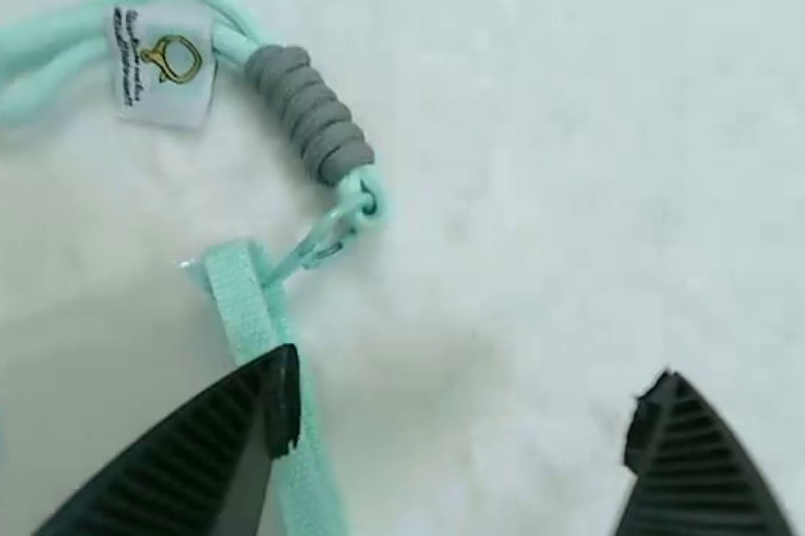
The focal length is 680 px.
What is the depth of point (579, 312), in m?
0.166
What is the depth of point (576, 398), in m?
0.163
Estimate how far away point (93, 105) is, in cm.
19.3
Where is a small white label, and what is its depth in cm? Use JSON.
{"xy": [161, 38], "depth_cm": 18.8}
